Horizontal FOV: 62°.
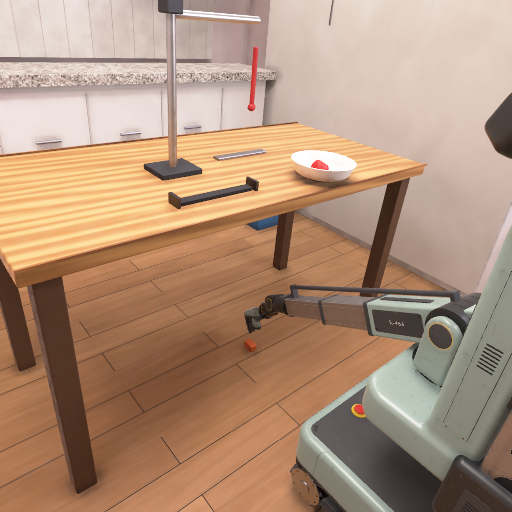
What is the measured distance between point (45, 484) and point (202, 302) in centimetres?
99.2

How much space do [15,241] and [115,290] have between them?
122.4 centimetres

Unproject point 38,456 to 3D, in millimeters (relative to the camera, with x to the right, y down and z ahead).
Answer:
(-667, 615, 1300)

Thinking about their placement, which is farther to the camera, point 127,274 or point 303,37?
point 303,37

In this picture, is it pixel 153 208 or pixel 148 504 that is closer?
pixel 153 208

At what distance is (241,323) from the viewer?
1.933 metres

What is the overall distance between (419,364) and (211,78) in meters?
2.126

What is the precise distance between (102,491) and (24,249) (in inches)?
30.92

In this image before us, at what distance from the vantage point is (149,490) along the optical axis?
123.8 cm

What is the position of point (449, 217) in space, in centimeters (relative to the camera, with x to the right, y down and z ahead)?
(99.5, -19.8, 218.1)

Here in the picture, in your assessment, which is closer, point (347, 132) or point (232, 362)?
point (232, 362)

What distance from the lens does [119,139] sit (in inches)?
93.88

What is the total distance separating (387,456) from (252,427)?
50.2 cm

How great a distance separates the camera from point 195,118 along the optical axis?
2641 millimetres

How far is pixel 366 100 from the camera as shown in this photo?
2370mm

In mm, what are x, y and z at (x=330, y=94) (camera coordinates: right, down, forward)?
(447, -970, 2546)

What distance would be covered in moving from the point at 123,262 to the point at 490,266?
6.302 feet

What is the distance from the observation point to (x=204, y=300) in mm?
2061

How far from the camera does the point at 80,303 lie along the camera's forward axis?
6.435 ft

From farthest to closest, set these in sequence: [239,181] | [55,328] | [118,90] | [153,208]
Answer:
[118,90]
[239,181]
[153,208]
[55,328]

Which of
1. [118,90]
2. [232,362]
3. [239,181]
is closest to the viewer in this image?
[239,181]

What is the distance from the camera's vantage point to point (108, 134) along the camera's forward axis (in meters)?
2.332

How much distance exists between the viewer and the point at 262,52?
10.746 ft
